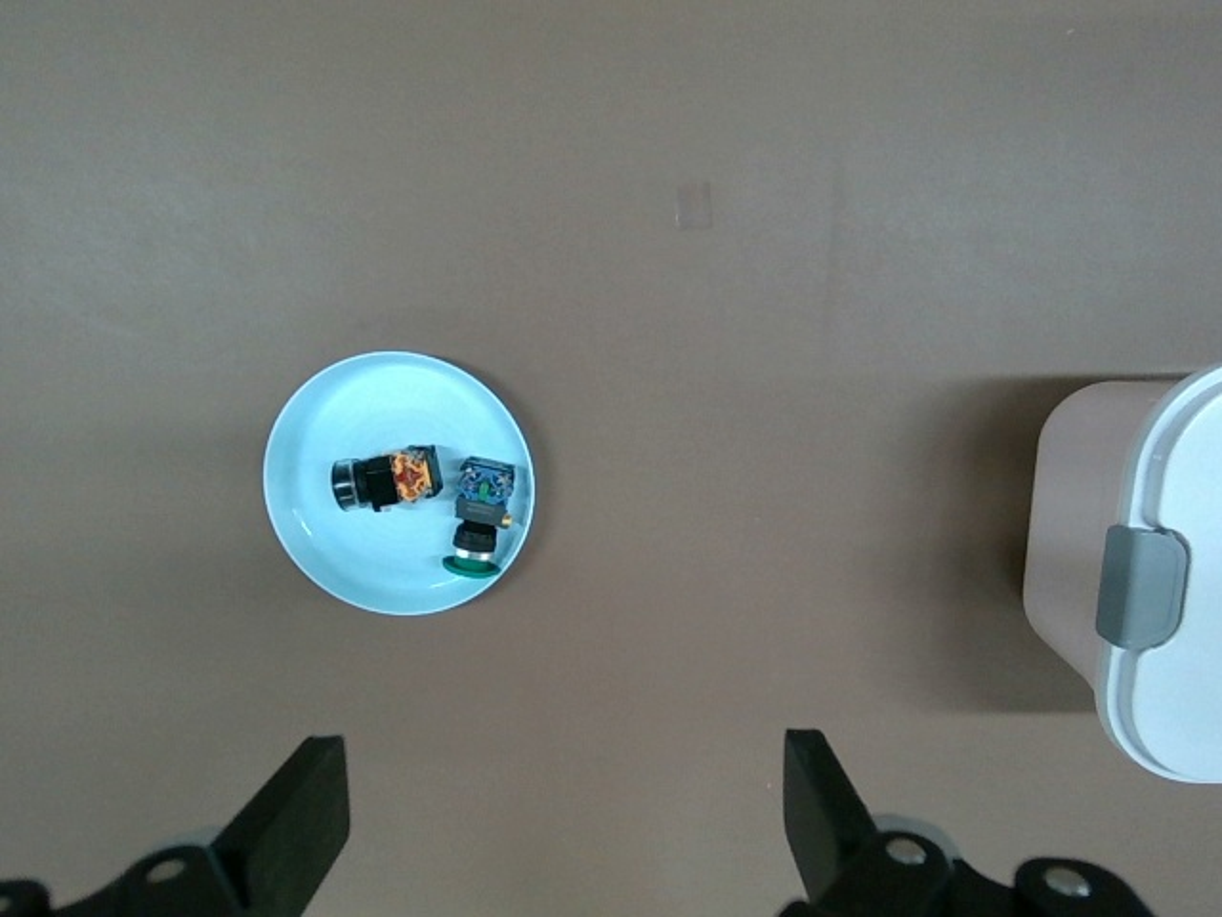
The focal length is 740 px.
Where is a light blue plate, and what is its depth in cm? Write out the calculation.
Location: (371, 405)
Edges: (399, 352), (399, 614)
Size in the image = 614 - 352 = 262 px
Physical size: about 18.3 cm
Distance from the camera = focal length * physical size / size in the image = 740 * 18.3 / 262 = 51.7 cm
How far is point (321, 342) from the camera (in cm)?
50.5
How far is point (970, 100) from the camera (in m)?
0.479
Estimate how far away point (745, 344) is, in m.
0.508
